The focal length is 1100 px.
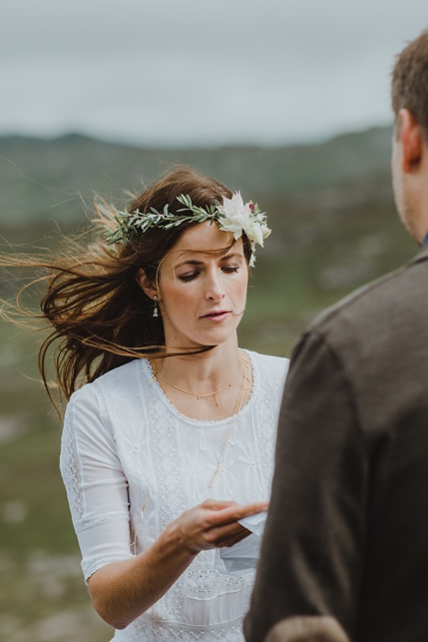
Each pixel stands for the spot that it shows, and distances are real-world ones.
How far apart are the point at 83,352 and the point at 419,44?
3.46 meters

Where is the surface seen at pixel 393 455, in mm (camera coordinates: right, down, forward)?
(415, 311, 2541)

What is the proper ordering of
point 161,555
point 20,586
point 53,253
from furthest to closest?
point 20,586 → point 53,253 → point 161,555

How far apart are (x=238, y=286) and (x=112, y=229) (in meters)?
0.91

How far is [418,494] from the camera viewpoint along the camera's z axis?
2.55 metres

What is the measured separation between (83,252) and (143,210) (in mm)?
599

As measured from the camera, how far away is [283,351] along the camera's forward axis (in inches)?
2978

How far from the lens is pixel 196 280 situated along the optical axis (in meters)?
5.25

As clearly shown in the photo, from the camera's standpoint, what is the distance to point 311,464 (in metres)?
2.59

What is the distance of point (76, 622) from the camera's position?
3557 centimetres

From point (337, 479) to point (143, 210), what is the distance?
3.19 m

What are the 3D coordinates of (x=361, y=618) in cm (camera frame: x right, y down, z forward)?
(37, 74, 271)

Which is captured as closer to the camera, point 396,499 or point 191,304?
point 396,499

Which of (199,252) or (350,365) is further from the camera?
(199,252)

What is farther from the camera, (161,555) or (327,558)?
(161,555)

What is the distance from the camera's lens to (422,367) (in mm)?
2528

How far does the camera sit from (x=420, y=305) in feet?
8.47

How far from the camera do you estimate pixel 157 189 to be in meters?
5.53

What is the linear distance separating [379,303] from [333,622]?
2.53 ft

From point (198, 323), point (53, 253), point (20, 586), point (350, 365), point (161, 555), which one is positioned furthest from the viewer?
point (20, 586)

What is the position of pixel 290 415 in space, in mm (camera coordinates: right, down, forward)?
(185, 229, 2652)

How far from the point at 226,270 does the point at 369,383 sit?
2836 mm

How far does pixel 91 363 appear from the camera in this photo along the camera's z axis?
19.2ft
